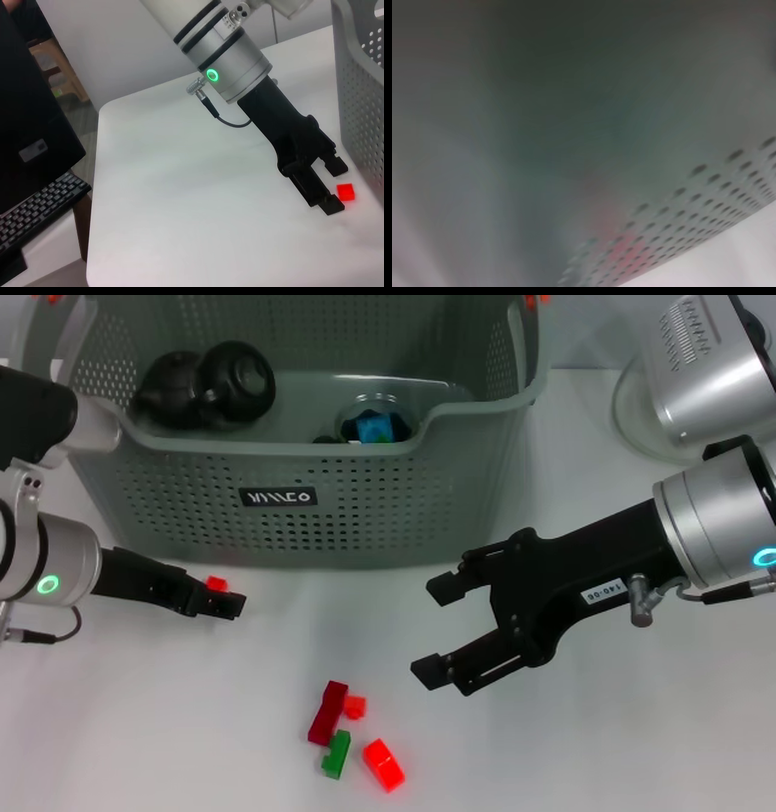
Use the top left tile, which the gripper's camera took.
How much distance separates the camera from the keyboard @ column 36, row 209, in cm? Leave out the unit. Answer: 79.4
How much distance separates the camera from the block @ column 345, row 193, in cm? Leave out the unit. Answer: 38.1
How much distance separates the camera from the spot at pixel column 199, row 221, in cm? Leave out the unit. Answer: 41.6
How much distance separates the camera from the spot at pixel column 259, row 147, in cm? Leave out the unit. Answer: 48.1
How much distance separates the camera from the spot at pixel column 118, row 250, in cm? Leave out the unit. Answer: 41.8
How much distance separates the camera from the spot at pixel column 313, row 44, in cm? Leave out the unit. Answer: 64.2
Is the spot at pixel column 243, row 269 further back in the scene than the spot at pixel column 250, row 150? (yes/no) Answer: no
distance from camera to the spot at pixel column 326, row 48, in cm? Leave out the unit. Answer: 61.8
